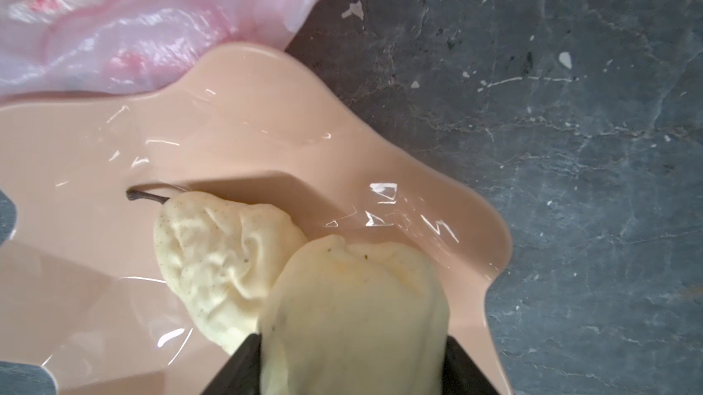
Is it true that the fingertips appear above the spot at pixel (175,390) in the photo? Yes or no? yes
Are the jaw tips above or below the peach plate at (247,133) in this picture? below
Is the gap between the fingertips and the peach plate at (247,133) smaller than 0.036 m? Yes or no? no
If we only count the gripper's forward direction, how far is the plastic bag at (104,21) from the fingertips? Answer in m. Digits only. 0.036
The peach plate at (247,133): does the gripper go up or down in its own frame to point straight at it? up
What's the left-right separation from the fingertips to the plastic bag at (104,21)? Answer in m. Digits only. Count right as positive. -0.074
